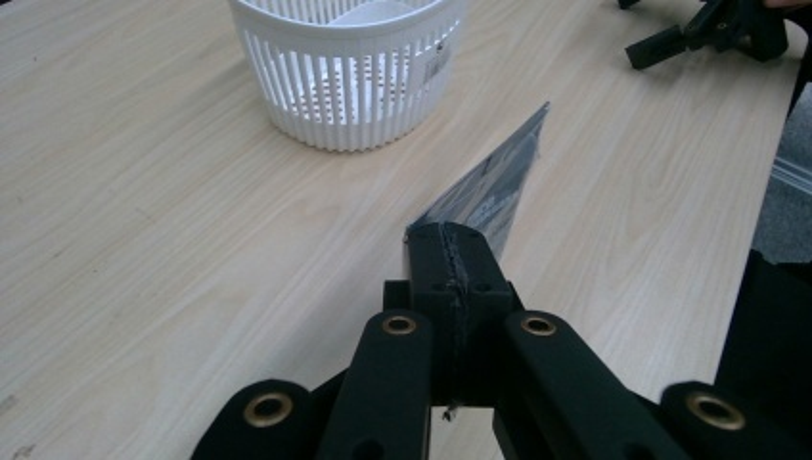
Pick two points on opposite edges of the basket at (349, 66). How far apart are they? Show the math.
Physical span ~ 12.2 cm
Edge pixels: (257, 75), (447, 75)
Span in the image = 447 - 257 = 190 px
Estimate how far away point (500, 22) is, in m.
0.39
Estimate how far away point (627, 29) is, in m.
0.40
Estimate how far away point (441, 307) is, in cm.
8.0
